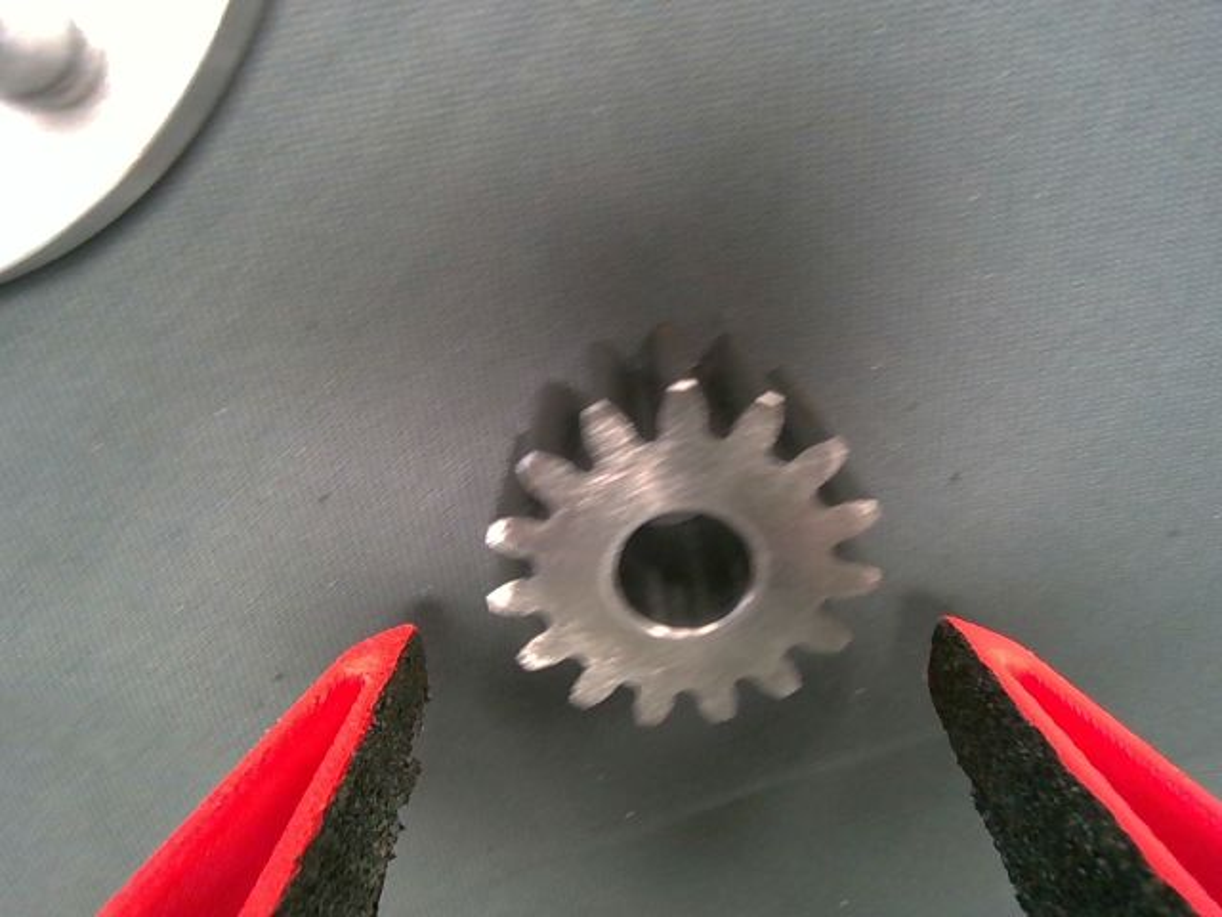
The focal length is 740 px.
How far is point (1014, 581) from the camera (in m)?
0.110
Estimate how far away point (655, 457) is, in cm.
7.4
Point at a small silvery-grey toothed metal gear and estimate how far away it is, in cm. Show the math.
Pixel: (728, 482)
Opposite edges: (505, 555), (833, 546)
Size in pixels = √((833 - 505)² + (555 - 546)²) = 328 px
Real size ≈ 3.5 cm
Depth = focal length · real size / size in pixels = 740 · 3.5 / 328 = 7.9 cm
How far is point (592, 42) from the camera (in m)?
0.079
